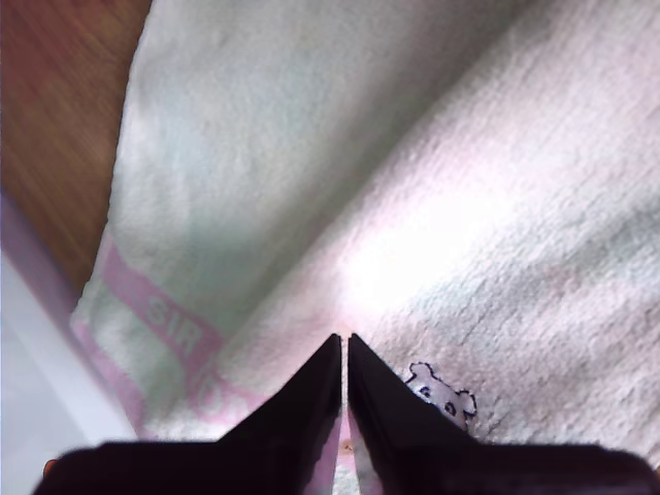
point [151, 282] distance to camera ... 7.7 inches.
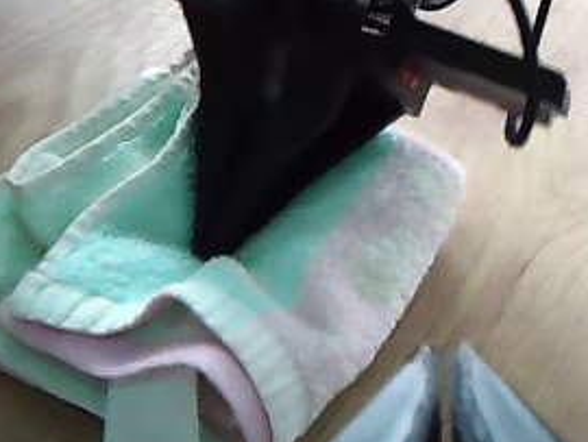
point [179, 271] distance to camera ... 12.1 inches.
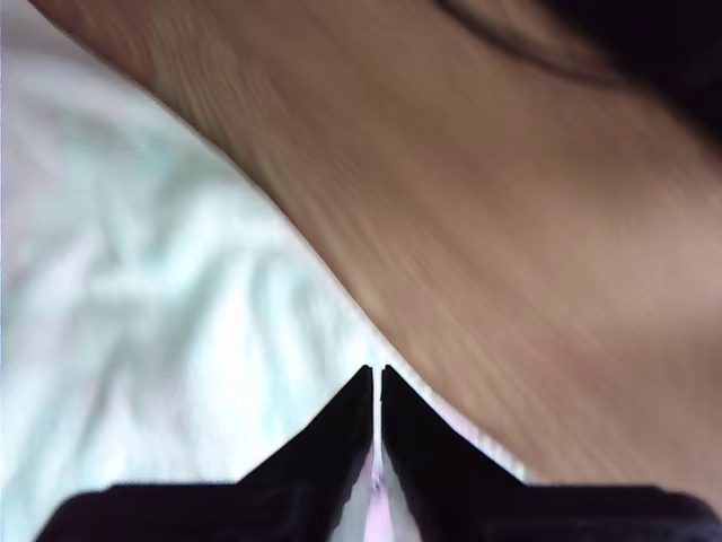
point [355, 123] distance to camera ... 9.7 inches.
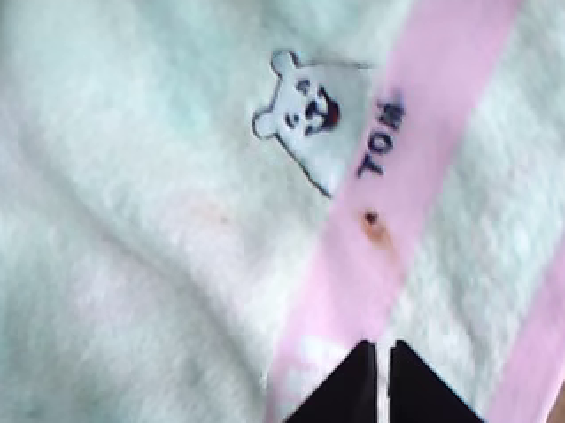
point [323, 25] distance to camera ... 7.6 inches.
